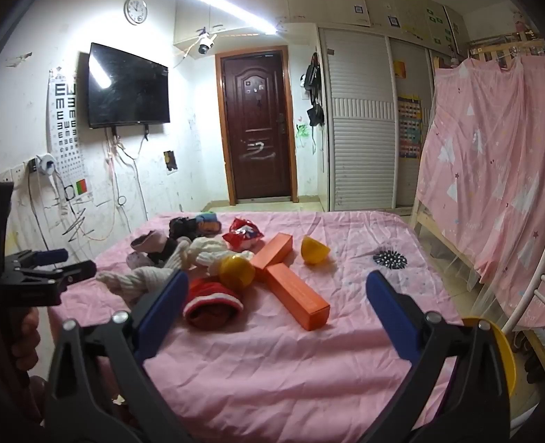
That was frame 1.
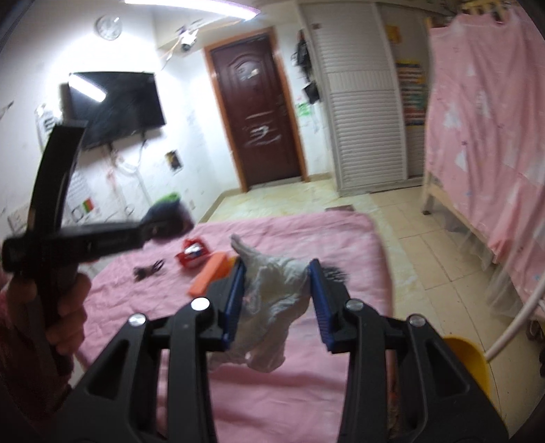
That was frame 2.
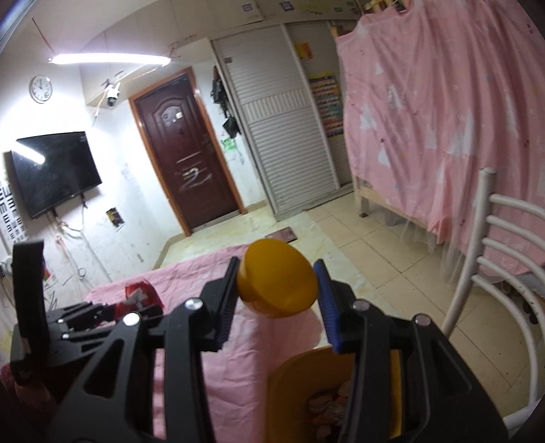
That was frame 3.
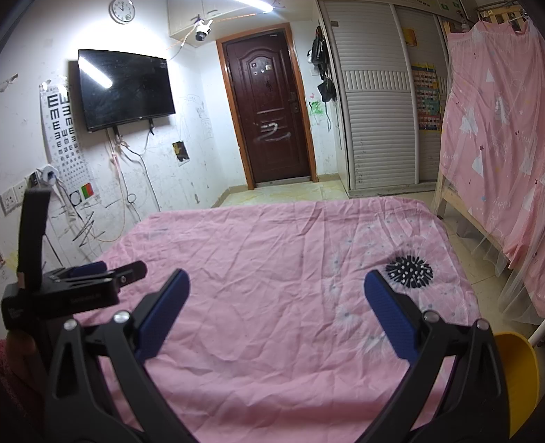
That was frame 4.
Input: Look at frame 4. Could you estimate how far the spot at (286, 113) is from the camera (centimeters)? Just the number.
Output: 235
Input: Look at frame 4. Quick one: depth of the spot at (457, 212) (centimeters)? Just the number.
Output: 125
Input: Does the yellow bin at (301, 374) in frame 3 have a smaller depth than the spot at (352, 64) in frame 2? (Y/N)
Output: Y
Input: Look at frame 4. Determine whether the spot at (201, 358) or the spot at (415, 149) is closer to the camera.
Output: spot at (201, 358)
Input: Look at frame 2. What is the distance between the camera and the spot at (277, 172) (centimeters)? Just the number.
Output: 275
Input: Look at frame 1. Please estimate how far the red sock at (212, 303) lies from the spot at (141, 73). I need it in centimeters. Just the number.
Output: 174
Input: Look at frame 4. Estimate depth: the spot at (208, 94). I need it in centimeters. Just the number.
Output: 222
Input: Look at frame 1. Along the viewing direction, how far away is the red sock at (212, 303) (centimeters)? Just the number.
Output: 19
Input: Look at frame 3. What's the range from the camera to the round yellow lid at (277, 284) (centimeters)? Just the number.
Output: 10
